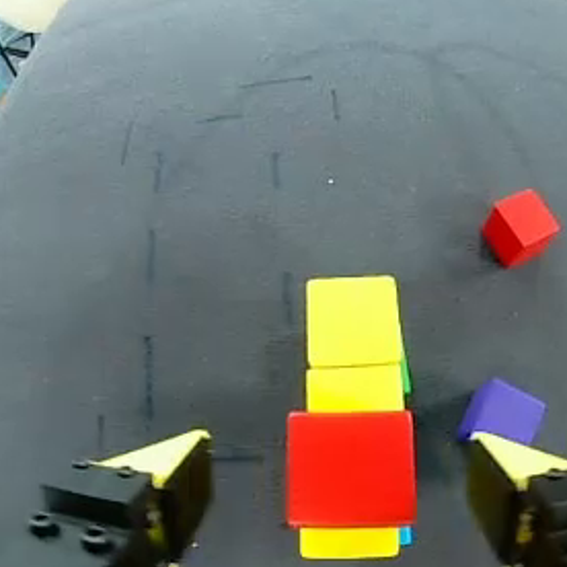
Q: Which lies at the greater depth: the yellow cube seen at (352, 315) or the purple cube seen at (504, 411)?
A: the purple cube
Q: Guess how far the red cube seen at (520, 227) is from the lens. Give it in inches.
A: ~8.9 in
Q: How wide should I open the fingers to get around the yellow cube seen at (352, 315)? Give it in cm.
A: ~3.1 cm
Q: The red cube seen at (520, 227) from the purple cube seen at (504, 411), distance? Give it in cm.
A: ~10.2 cm
